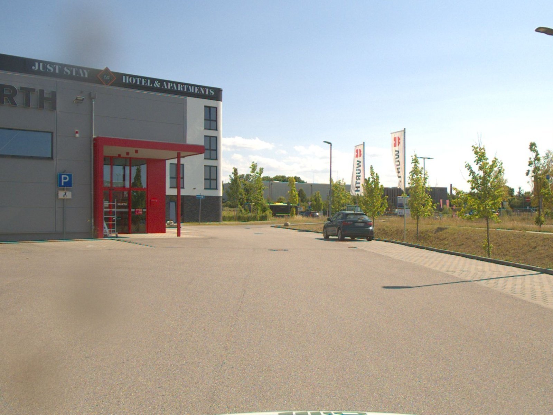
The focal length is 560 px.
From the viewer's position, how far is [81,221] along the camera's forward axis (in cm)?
2532

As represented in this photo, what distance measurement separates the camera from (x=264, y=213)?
6880 cm

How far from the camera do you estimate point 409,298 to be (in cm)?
944

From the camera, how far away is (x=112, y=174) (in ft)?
99.3

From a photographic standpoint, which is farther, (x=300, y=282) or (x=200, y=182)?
(x=200, y=182)

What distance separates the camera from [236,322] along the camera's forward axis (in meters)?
7.61

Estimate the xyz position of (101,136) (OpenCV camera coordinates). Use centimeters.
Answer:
(-784, -302, 2526)

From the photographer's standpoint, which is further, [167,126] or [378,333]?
[167,126]

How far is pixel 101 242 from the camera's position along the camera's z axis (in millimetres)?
23213

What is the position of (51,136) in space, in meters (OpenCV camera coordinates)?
(-9.85, -2.98, 24.73)

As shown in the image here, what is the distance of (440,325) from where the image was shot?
727cm

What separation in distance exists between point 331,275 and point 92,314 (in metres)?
6.04

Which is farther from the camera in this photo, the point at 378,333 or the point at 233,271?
the point at 233,271

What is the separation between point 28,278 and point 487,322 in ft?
30.9

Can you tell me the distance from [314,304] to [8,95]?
64.6 feet

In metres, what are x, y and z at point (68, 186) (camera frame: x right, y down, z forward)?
(-9.18, -0.86, 24.91)

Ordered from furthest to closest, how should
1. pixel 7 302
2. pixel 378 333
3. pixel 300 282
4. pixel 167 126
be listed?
pixel 167 126, pixel 300 282, pixel 7 302, pixel 378 333

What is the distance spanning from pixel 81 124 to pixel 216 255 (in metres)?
11.4

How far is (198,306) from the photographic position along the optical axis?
8.73 m

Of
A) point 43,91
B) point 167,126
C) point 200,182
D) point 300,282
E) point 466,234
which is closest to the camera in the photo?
point 300,282

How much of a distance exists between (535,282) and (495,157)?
16.4 metres

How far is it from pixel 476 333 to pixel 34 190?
21757 mm

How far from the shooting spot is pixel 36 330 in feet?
23.1
